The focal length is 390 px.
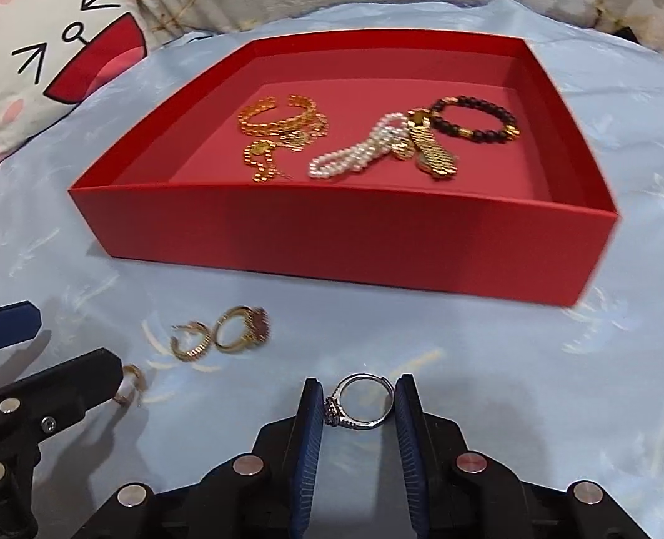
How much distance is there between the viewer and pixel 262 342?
146 mm

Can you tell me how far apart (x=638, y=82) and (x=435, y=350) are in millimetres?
372

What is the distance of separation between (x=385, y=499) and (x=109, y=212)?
0.17 m

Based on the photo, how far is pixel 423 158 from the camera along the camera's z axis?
20.9 cm

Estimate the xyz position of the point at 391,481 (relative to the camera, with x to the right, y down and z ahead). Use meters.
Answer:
(0.017, 0.064, 0.104)

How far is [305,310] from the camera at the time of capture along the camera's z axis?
15.4cm

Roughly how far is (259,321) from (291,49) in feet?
0.90

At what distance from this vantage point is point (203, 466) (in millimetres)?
114

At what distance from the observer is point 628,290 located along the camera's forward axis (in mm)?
137

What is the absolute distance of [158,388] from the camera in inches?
5.41

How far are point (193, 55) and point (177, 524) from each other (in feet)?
1.77

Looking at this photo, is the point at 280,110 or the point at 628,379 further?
the point at 280,110

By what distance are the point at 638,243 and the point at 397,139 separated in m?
0.15

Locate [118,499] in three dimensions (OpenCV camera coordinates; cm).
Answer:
(-4.6, 4.6, 6.1)

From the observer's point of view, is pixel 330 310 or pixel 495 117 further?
pixel 495 117

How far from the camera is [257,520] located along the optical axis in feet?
0.21

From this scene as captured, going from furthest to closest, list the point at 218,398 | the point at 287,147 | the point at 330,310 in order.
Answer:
the point at 287,147 > the point at 330,310 > the point at 218,398

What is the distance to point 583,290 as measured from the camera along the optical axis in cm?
12.7

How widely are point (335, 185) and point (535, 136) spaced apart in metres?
0.17

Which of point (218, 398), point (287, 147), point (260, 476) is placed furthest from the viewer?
point (287, 147)

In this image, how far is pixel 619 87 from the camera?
265 mm

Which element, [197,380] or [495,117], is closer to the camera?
[197,380]

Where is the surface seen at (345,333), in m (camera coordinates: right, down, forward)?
(0.005, 0.024, 0.144)
